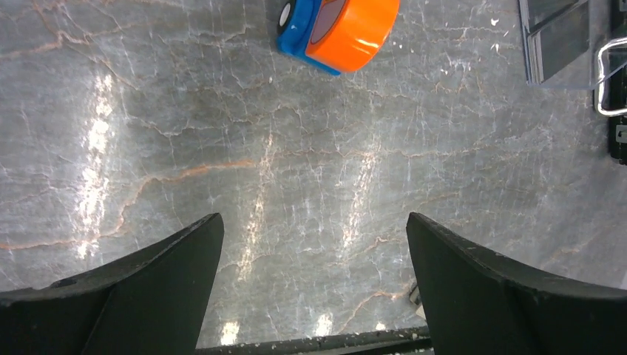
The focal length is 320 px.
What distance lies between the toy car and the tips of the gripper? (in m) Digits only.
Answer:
0.105
